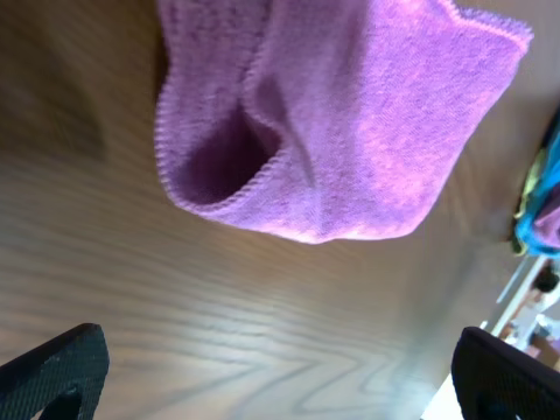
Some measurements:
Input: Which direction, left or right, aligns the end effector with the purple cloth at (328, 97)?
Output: Right
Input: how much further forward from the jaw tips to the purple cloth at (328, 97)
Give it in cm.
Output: About 7.4 cm
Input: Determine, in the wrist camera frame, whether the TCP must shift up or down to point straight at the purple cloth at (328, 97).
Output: Up
